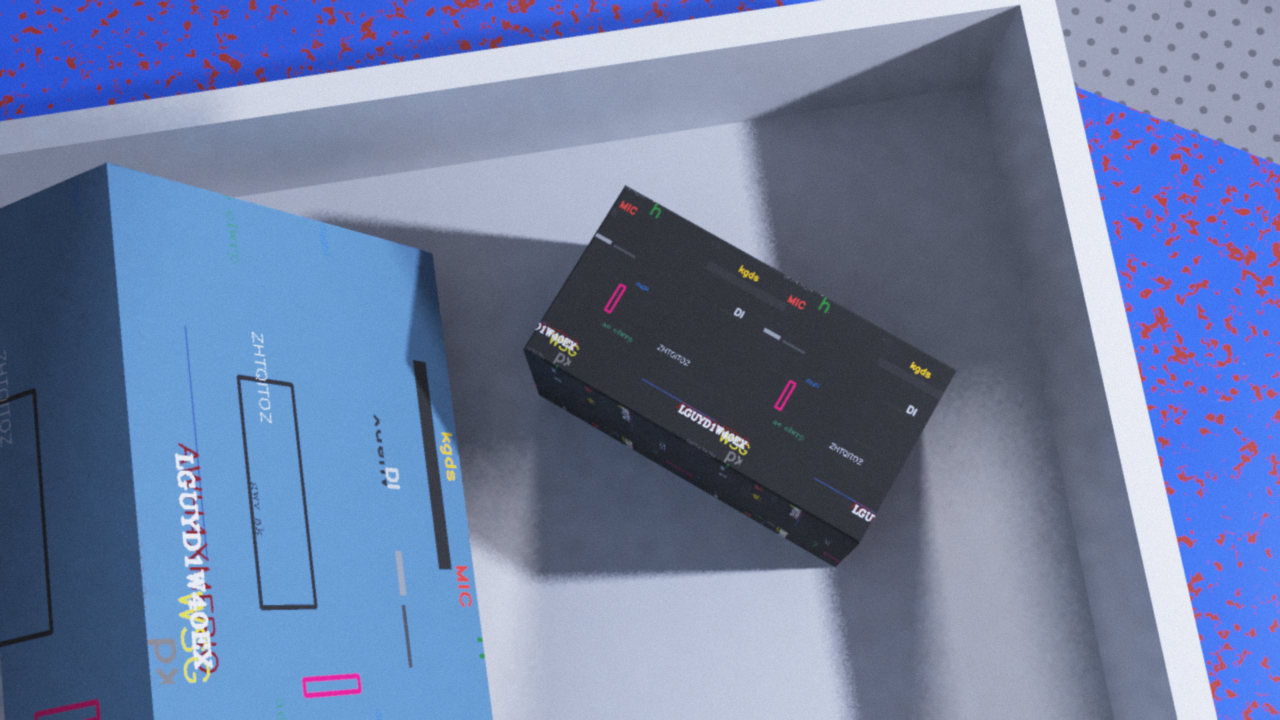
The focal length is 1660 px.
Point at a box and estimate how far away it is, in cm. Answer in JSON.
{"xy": [734, 376], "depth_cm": 52.6}
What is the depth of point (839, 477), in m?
0.519
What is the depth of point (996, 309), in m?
0.607
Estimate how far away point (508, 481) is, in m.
0.595
